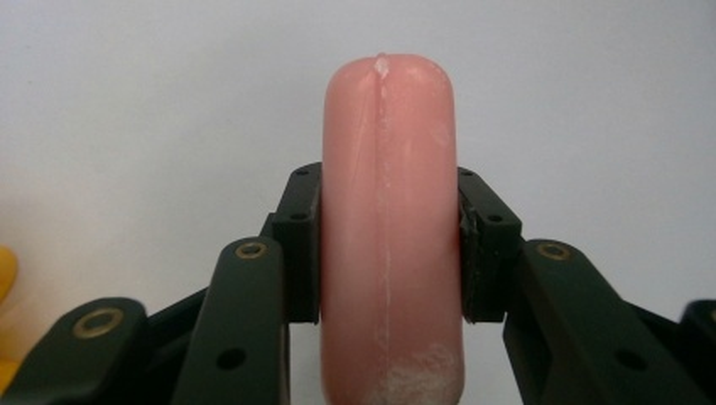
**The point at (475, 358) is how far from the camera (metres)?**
Maybe 0.178 metres.

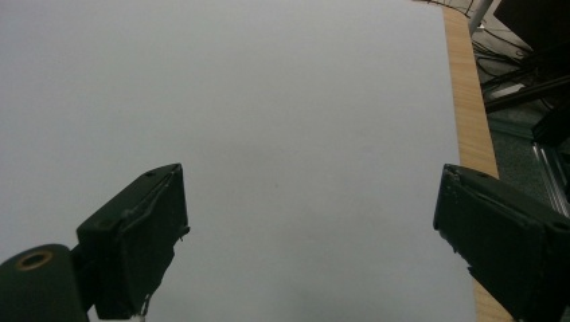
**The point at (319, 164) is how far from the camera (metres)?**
Maybe 0.195 metres.

